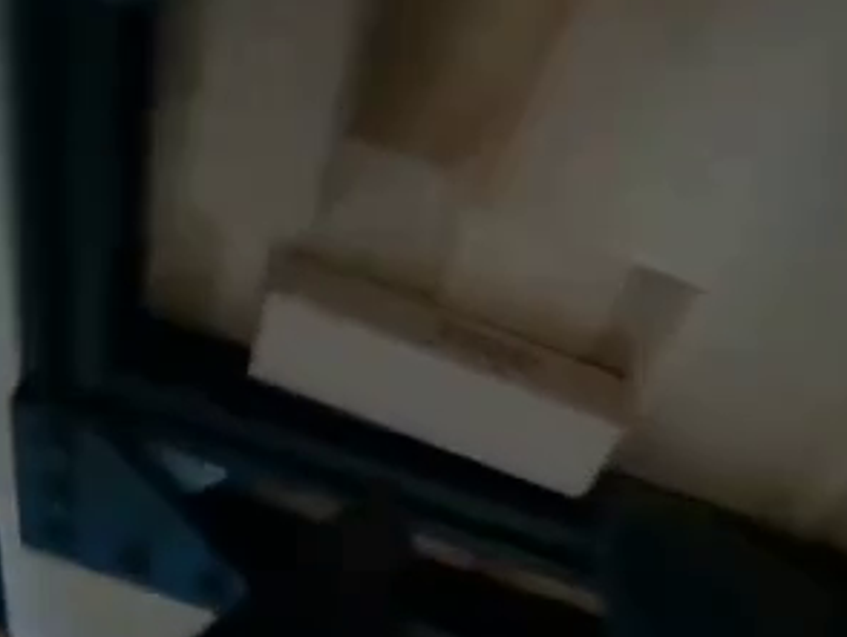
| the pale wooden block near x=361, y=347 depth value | 18.4cm |
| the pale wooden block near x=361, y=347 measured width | 2.6cm |
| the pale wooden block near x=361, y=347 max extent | 7.4cm |
